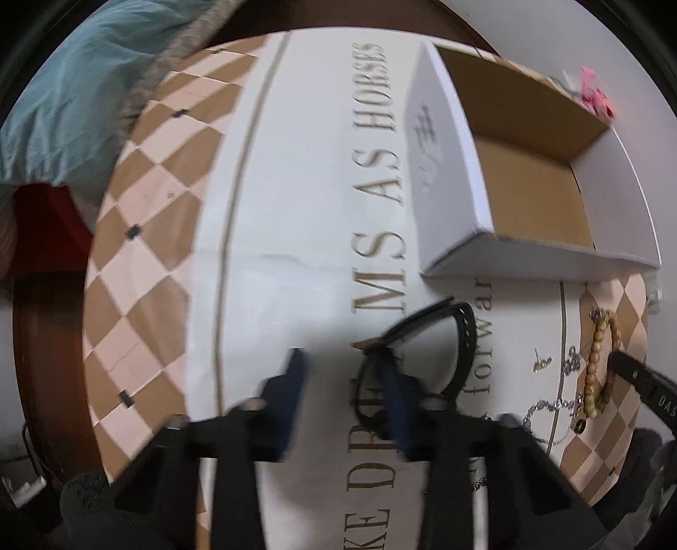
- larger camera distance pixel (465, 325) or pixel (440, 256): Pixel (465, 325)
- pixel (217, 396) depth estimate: 12.7 cm
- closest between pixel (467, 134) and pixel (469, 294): Pixel (467, 134)
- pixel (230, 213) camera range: 14.5 cm
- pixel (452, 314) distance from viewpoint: 12.9 cm
